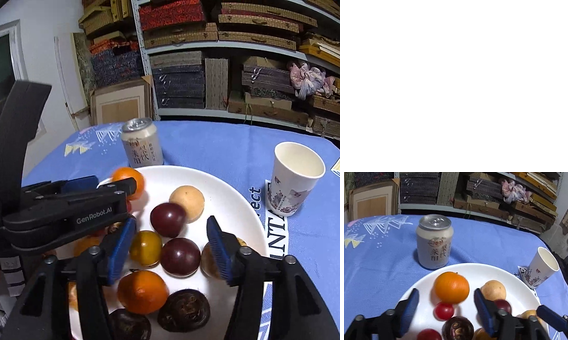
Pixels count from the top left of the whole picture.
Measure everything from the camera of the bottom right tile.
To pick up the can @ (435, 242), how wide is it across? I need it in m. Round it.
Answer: 0.06 meters
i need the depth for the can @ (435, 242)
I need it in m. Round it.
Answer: 0.17 meters
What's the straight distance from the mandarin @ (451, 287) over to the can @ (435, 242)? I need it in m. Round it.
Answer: 0.08 meters
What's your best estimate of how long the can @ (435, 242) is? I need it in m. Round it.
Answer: 0.10 meters
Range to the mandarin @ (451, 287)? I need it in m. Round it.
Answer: 0.13 meters
